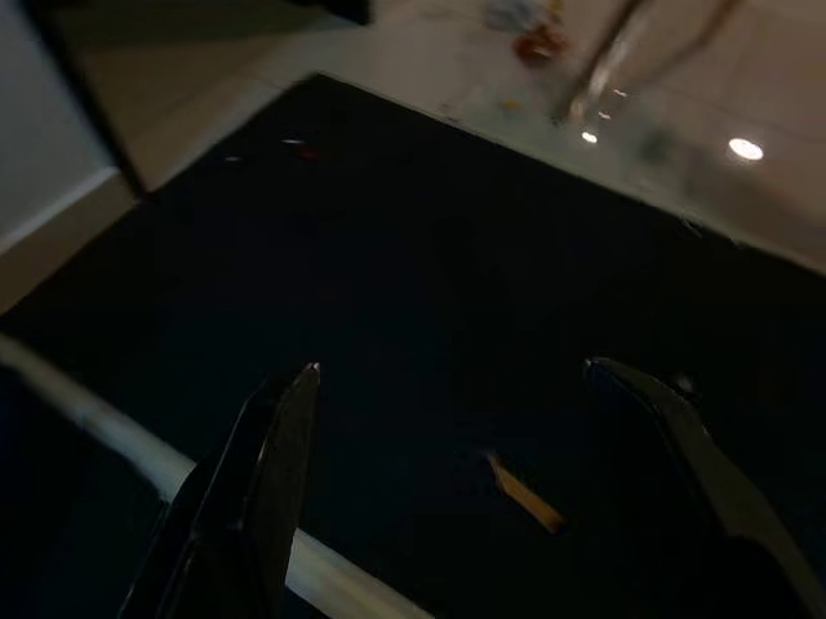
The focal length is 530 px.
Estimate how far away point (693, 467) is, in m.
0.075
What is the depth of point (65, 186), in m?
0.988
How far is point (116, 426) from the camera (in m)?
0.790
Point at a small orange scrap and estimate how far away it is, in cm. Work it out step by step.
Pixel: (523, 495)
Opposite edges: (491, 467), (559, 527)
Size in pixels = √((559 - 491)² + (527 - 467)²) = 91 px
Actual size ≈ 12.4 cm
Distance = focal length · actual size / size in pixels = 530 · 12.4 / 91 = 72.2 cm
